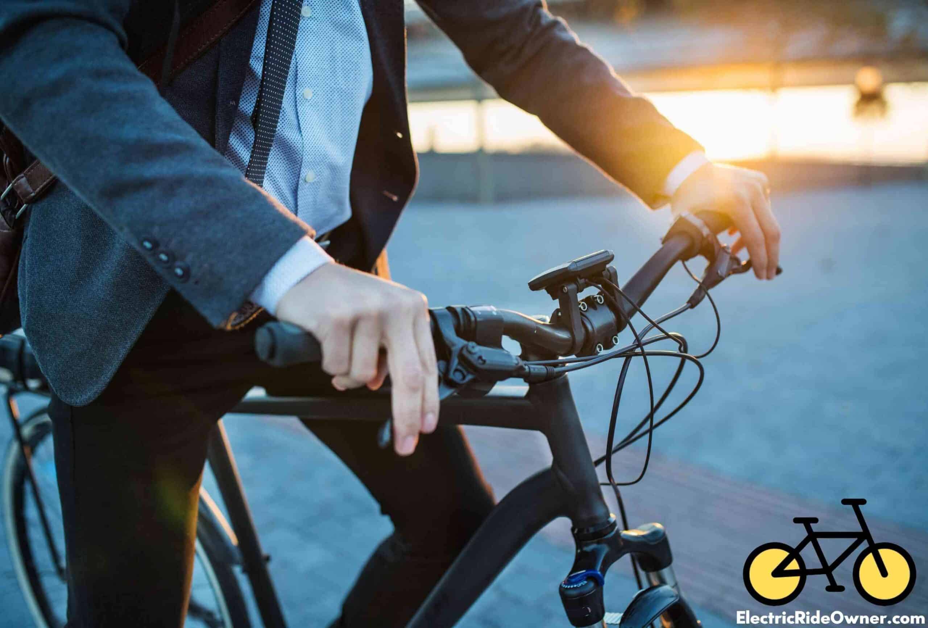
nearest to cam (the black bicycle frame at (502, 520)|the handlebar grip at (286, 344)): the handlebar grip
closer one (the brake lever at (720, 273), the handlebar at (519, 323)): the handlebar
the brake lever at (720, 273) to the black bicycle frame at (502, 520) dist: 415mm
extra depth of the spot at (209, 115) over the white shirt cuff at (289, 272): 249mm
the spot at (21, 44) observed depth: 1054mm
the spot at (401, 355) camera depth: 1013mm
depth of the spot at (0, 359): 1899mm
